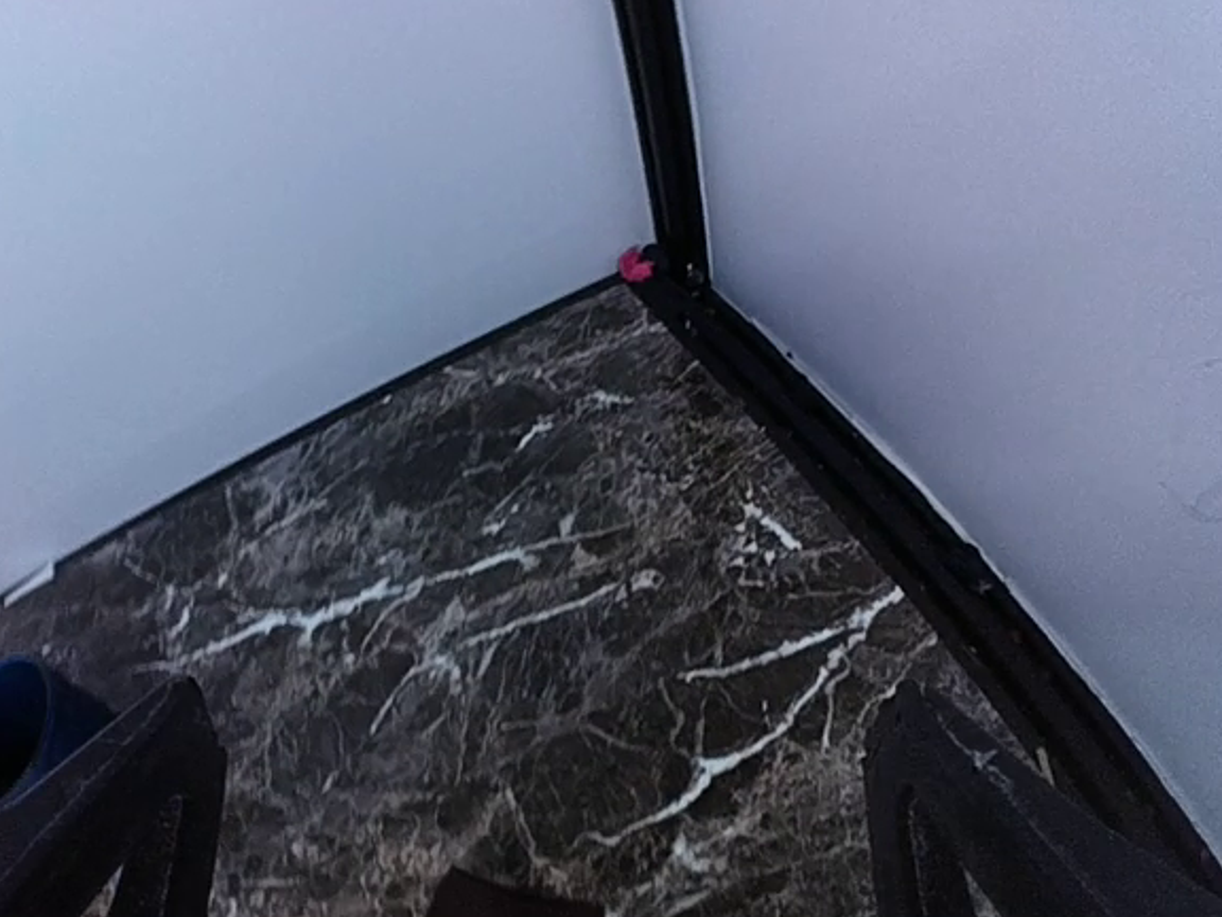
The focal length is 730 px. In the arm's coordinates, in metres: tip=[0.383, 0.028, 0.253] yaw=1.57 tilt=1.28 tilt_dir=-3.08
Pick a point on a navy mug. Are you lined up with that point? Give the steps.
Navy mug: pixel (20, 720)
Spot straight below the gripper: (663, 868)
Gap right in the picture ≈ -0.349 m
Gap up in the picture ≈ 0.046 m
Picture right, in the arm's axes = (cos(yaw), sin(yaw)) = (cos(1.57), sin(1.57)) = (0.001, 1.000)
Picture up, in the arm's axes = (-sin(yaw), cos(yaw)) = (-1.000, 0.001)
Move = gap right · picture right + gap up · picture up = -0.349 · (0.001, 1.000) + 0.046 · (-1.000, 0.001) = (-0.046, -0.349) m
Target = tip + move = (0.383, 0.028) + (-0.046, -0.349) = (0.337, -0.321) m
Length of the move = √((-0.046)² + (-0.349)²) = 0.352 m
Lined up (within 0.02 m)? 0.352 ≥ 0.02, so no
